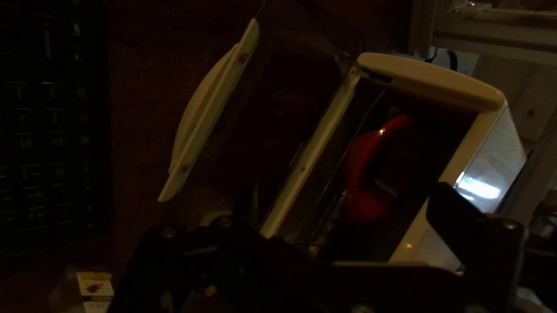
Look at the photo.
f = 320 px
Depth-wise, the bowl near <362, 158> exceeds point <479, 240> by 25.7 centimetres.
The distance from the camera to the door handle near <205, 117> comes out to 30.1 centimetres.
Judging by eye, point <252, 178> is 41.9 centimetres from the camera.
